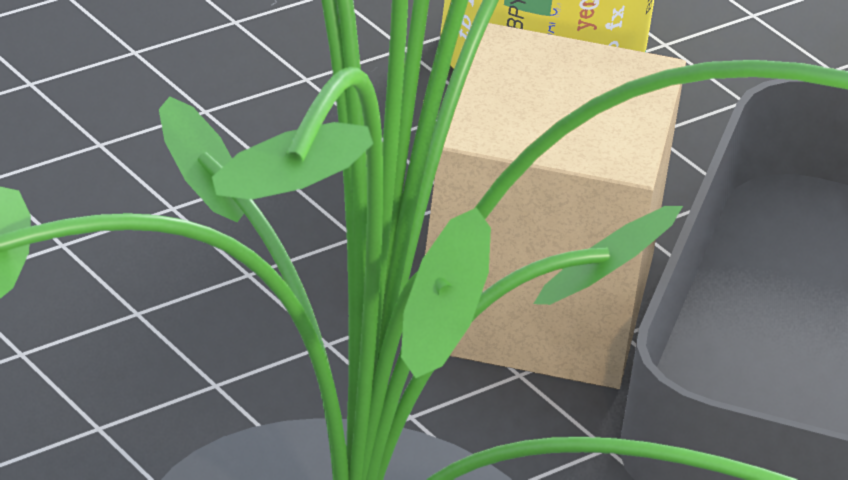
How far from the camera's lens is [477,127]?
1236 millimetres

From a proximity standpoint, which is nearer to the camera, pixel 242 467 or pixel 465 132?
pixel 242 467

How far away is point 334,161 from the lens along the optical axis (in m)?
0.774

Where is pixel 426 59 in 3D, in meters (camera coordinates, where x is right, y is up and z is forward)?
(0.001, 0.070, 1.429)

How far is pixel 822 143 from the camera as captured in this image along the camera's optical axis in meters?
1.374

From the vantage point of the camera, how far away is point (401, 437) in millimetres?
1057

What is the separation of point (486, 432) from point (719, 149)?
0.150 meters

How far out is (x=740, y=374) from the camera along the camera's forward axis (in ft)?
4.181

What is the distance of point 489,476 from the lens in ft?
3.434

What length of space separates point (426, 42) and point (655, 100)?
7.71 inches

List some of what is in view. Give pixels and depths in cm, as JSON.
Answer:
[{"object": "box", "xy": [556, 194], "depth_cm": 122.5}]

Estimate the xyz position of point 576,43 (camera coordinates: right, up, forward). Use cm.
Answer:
(5.3, 6.9, 128.8)

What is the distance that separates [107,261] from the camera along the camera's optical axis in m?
1.296

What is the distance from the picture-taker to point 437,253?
919 mm

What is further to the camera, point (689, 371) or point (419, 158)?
point (689, 371)

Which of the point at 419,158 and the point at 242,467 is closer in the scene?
the point at 419,158

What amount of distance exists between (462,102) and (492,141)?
0.025 m

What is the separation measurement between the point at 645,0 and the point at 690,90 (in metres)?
0.051
